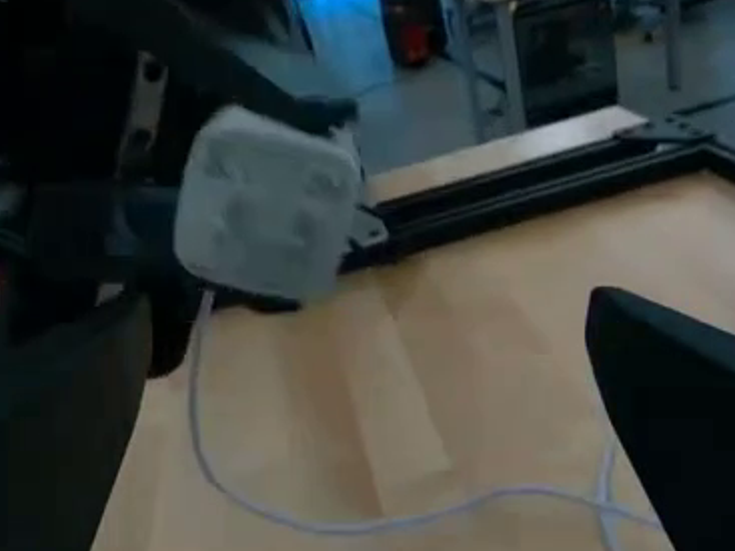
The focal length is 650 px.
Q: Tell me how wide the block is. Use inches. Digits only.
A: 1.3
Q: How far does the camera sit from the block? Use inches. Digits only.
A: 4.8
